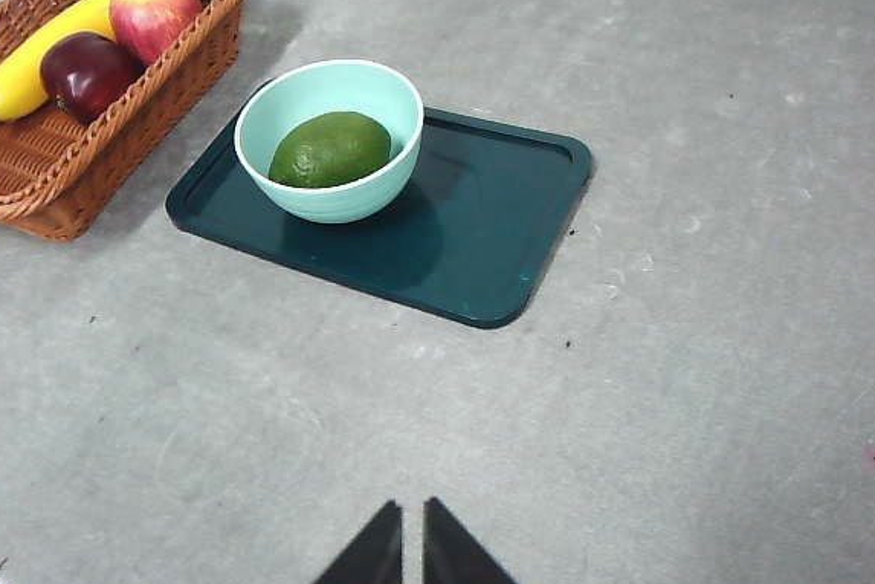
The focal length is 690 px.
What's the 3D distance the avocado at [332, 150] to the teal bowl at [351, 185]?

In the real scene, the avocado and the teal bowl are separated by 4 centimetres, point to point.

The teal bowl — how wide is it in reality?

Side to side, the width of the teal bowl is about 11 centimetres.

